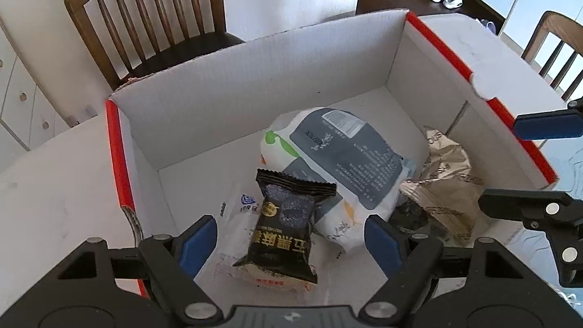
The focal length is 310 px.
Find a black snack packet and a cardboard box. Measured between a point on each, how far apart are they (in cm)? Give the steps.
Black snack packet: pixel (282, 226), depth ~ 18.7 cm
Cardboard box: pixel (254, 87), depth ~ 25.9 cm
Difference across the image ~ 10.4 cm
Depth difference = 25.9 - 18.7 = 7.2 cm
Straight-line distance = sqrt(difference across the image**2 + depth difference**2) = sqrt(10.4**2 + 7.2**2) = 12.6 cm
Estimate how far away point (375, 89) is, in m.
0.347
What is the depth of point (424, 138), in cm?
31.3
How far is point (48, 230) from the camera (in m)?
0.242
